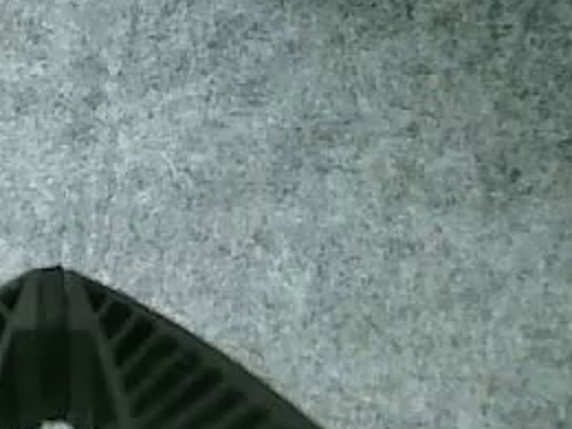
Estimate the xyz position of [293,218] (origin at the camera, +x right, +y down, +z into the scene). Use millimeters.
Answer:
(2, 1, 208)

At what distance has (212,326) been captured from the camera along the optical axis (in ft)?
0.699

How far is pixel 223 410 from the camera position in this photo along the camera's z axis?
0.105 meters

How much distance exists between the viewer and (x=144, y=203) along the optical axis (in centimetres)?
20.5

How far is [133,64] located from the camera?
0.198 metres

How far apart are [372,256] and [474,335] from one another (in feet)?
0.088

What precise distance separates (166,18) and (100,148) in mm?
30

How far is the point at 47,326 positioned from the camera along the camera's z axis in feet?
0.391

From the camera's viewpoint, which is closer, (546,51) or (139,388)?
(139,388)

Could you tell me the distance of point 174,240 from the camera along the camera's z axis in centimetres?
20.8

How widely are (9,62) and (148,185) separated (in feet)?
0.126

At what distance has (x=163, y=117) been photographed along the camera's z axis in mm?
201

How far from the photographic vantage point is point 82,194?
204mm

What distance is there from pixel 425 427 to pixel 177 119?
0.084m

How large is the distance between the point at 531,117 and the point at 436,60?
0.022m

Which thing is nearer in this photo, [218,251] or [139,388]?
[139,388]

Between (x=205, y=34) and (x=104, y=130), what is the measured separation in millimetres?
29

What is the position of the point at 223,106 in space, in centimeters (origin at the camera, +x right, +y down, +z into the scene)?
(-1.2, -2.2, 20.2)

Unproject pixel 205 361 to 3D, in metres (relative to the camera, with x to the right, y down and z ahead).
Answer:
(-0.009, 0.016, 0.113)

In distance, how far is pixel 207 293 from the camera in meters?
0.211
